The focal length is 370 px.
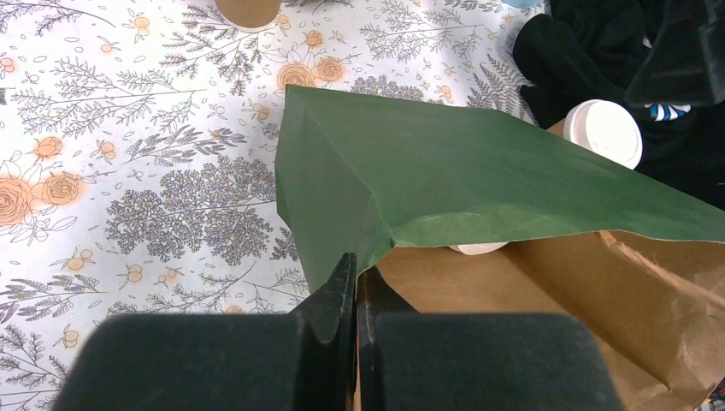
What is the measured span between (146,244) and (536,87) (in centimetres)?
48.0

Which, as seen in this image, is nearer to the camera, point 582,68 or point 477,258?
point 477,258

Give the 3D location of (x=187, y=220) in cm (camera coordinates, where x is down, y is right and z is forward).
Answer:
(1.0, -16.7, 34.5)

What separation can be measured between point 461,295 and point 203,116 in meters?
0.294

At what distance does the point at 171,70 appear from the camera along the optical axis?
0.361 m

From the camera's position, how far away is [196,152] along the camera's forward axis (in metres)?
0.356

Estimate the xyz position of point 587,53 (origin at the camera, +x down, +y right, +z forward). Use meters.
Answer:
(-0.192, 0.276, 0.449)

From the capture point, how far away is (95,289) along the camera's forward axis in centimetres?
31.7

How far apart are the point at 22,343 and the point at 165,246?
128 millimetres

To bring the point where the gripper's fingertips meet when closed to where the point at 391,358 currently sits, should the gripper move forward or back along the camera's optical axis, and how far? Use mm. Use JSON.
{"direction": "back", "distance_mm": 116}

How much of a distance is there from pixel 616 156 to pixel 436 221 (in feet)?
1.159

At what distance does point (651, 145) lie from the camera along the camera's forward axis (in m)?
0.433

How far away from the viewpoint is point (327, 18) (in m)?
0.416

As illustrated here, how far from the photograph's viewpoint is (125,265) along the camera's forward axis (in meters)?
0.326

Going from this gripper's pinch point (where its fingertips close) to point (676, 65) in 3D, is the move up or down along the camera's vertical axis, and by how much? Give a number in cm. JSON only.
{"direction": "up", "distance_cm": 12.2}

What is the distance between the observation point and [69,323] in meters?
0.308

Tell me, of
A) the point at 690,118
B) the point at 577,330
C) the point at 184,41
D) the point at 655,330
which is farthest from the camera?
the point at 690,118

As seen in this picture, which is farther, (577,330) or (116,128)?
(116,128)

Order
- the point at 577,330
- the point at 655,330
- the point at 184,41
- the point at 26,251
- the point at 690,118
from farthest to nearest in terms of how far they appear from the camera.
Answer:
the point at 690,118 > the point at 184,41 > the point at 26,251 > the point at 655,330 > the point at 577,330

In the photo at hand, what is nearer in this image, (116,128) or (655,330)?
(655,330)

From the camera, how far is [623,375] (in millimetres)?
233

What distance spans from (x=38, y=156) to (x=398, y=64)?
367 mm

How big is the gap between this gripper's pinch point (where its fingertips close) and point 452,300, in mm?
158

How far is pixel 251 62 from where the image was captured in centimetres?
38.4

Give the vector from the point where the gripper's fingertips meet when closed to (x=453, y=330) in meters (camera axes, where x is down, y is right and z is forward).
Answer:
(-0.008, 0.010, -0.116)

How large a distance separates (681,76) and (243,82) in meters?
0.375

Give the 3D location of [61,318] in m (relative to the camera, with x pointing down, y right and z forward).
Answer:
(0.092, -0.256, 0.307)
